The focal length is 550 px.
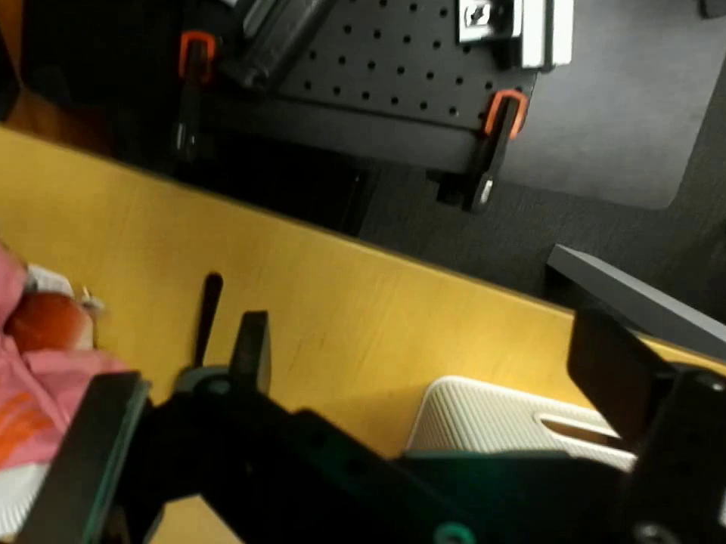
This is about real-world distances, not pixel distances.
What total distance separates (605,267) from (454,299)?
73.8cm

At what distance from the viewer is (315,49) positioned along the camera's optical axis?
477mm

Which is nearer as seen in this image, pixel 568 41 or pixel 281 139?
pixel 568 41

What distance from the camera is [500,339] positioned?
0.55m

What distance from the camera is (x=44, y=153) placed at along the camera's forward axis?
1.614ft

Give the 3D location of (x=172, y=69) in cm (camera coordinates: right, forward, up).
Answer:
(-16.9, 48.3, 18.0)

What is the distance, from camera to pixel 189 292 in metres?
0.53

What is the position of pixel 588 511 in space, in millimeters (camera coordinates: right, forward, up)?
(32, 82, -34)

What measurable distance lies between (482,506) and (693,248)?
1485 millimetres

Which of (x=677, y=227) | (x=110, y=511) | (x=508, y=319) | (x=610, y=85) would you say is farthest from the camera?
(x=677, y=227)

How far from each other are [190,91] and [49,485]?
1.425 feet

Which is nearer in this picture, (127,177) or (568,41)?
(568,41)

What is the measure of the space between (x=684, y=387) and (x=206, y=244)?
0.46 metres

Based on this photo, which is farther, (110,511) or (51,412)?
(51,412)

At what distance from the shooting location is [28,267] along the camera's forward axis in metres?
0.52

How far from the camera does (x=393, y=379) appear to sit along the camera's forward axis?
56.2 centimetres

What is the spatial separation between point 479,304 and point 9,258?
1.409ft

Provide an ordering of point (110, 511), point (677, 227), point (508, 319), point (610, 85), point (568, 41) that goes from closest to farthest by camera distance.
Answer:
point (110, 511) < point (568, 41) < point (610, 85) < point (508, 319) < point (677, 227)

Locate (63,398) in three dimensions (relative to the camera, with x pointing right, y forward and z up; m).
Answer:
(-0.277, 0.496, -0.118)

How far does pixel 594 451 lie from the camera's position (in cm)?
50.0

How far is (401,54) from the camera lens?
48.1 centimetres

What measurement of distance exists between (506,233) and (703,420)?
1.27m

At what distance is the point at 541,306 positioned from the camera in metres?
0.55
